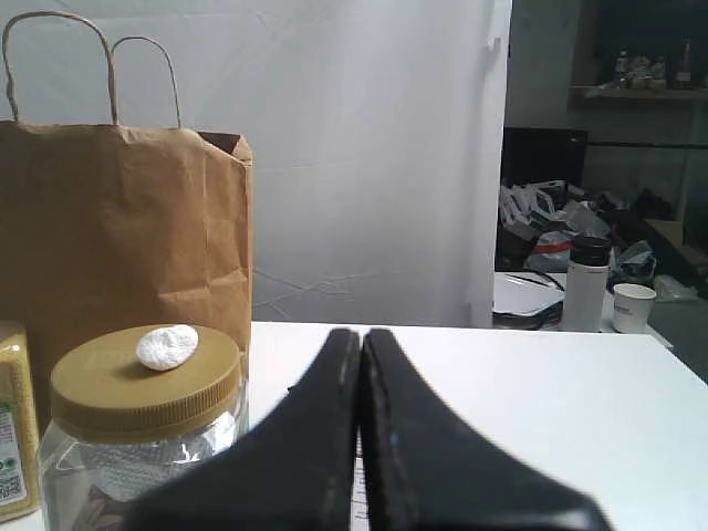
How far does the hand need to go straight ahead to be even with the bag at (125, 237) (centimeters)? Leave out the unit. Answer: 30.0
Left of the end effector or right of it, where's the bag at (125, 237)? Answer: left
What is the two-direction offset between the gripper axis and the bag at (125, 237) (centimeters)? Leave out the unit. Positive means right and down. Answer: -17.4, 7.0
